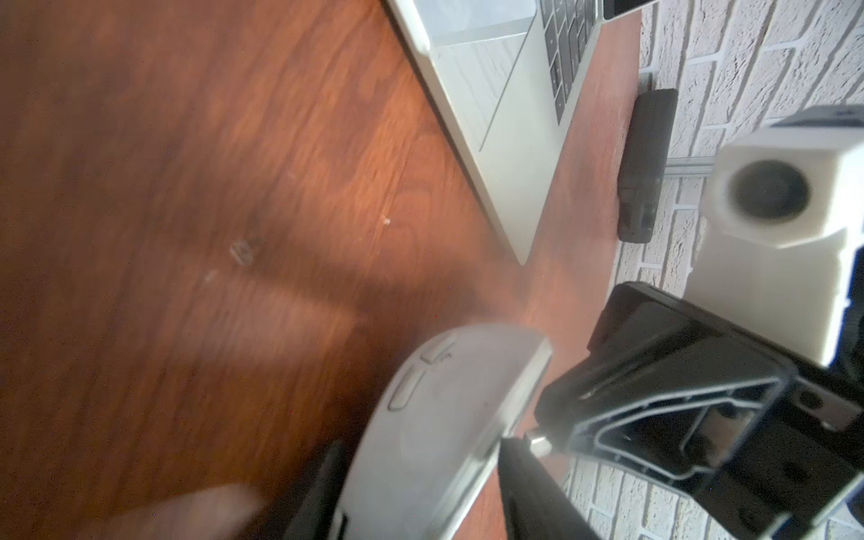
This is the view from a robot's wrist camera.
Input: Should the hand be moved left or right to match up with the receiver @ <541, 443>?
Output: right
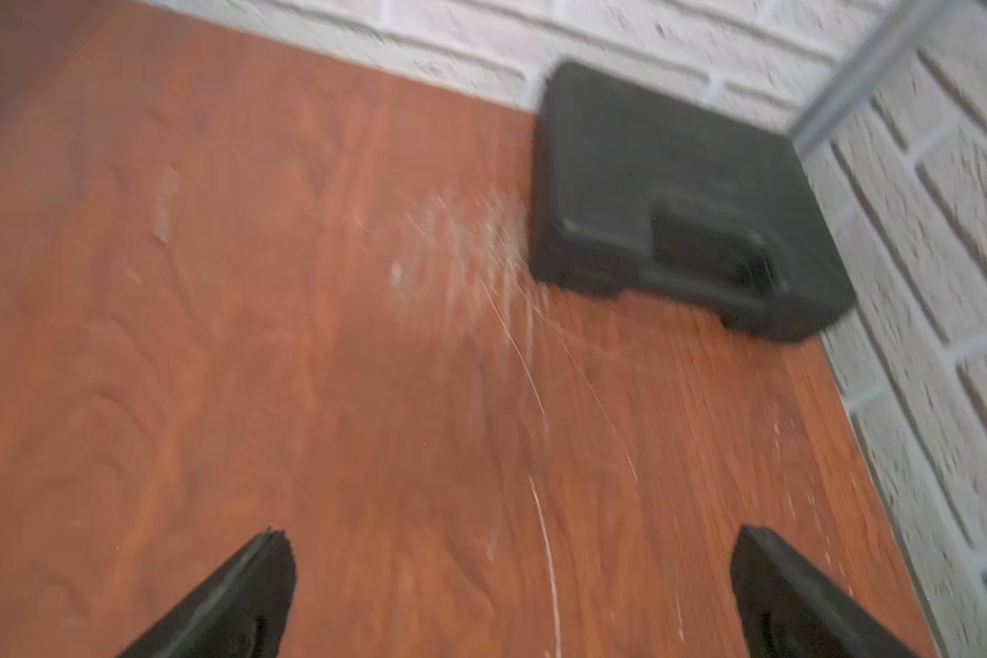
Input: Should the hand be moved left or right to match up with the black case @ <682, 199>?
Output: right
